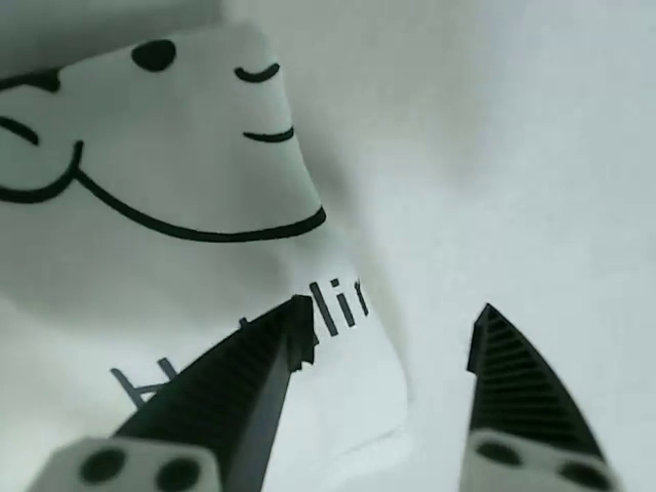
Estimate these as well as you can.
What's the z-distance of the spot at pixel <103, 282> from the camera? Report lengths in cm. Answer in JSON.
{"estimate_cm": 13.3}

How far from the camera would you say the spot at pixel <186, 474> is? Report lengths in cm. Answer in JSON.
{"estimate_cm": 7.2}

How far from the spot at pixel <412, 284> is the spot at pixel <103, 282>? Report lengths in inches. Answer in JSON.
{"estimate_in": 3.9}

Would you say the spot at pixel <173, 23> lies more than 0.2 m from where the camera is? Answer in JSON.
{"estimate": false}

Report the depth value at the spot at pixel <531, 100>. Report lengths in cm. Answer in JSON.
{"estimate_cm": 15.0}

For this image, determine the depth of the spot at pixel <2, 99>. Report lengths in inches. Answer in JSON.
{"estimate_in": 4.4}

